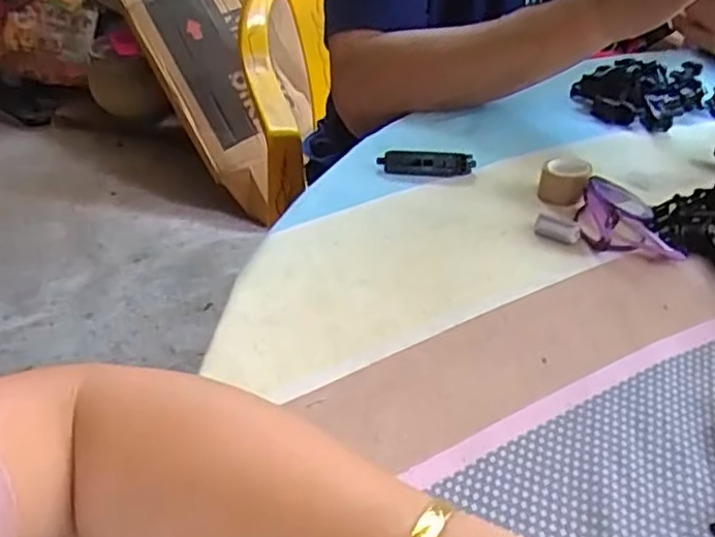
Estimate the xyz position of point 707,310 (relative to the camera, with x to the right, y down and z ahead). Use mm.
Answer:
(219, 26, 436)

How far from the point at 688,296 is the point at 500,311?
0.411ft

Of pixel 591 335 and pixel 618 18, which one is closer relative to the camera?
pixel 591 335

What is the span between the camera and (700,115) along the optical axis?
66.0 cm

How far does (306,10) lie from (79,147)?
1449mm

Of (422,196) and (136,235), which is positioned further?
(136,235)

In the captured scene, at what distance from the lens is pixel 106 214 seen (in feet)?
6.616

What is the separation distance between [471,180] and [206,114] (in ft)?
5.077

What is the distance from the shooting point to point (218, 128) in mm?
1993

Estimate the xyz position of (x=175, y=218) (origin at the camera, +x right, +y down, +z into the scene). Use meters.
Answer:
(-0.522, -0.144, 1.995)

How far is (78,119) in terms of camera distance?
249.2 centimetres

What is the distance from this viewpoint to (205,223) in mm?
1963

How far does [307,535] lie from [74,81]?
2536mm

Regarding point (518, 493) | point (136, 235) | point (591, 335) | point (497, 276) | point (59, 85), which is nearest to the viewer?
point (518, 493)

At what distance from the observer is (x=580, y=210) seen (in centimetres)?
51.7

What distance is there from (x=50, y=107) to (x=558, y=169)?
94.88 inches

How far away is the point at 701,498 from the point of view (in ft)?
1.083

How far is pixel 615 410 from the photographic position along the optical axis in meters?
0.367

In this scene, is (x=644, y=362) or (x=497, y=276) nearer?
(x=644, y=362)

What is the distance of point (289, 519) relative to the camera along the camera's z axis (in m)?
0.247

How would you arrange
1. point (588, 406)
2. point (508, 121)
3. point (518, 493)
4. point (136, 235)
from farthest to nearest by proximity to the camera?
point (136, 235)
point (508, 121)
point (588, 406)
point (518, 493)

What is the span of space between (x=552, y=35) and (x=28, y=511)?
515 mm

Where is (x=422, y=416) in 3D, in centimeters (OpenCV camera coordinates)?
(3.3, 7.6, 35.6)
